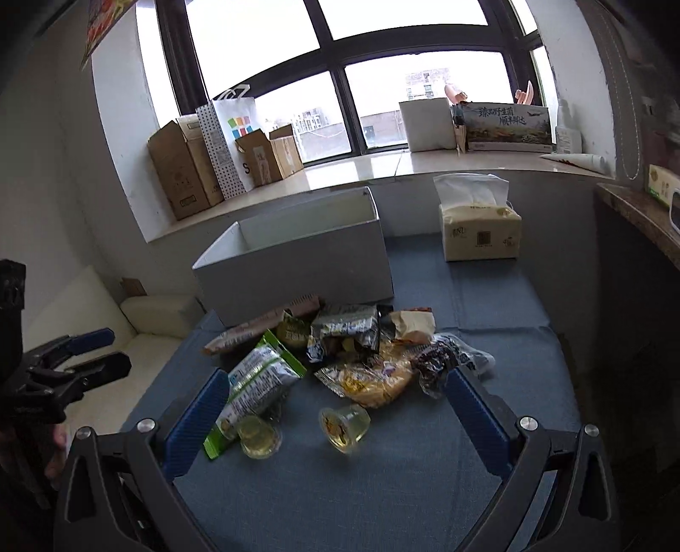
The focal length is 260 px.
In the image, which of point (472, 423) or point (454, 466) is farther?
point (454, 466)

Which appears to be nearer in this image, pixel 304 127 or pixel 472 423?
pixel 472 423

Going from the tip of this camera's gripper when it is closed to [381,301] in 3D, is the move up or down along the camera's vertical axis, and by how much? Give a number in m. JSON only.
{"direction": "up", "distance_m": 0.026}

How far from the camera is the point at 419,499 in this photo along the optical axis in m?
0.151

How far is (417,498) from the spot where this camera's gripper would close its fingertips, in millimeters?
143

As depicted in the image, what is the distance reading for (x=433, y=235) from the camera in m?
0.502

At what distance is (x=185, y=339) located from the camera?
422mm

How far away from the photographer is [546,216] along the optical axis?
15.74 inches

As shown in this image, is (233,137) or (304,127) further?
(304,127)

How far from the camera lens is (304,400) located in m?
0.266

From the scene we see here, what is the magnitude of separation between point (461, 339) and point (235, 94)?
3.709 ft

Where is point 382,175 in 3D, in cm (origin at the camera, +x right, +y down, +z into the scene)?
(9.8, -24.7, 49.8)

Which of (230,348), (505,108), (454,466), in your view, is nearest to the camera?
(454,466)

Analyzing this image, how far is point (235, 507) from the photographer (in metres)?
0.170

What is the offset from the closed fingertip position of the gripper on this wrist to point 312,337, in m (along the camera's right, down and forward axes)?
(-0.028, 0.014, 0.172)

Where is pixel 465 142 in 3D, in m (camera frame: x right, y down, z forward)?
(0.368, -0.430, 0.582)

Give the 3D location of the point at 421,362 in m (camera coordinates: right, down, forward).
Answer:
(0.082, 0.065, 0.234)

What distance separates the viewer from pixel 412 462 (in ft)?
0.594

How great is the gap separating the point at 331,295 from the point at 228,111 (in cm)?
87.9

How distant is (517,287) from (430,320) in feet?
0.499

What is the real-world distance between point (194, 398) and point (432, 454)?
0.195 metres

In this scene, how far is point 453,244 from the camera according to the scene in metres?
0.383

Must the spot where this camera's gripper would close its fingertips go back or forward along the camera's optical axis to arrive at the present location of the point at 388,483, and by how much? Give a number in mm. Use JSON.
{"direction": "forward", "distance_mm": 42}

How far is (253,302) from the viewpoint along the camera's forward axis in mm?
386

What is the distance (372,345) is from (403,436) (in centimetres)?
9.5

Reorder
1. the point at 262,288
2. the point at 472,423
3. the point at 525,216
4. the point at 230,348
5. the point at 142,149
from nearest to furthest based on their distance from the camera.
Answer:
the point at 472,423 → the point at 230,348 → the point at 262,288 → the point at 525,216 → the point at 142,149

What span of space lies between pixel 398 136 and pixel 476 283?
0.826 meters
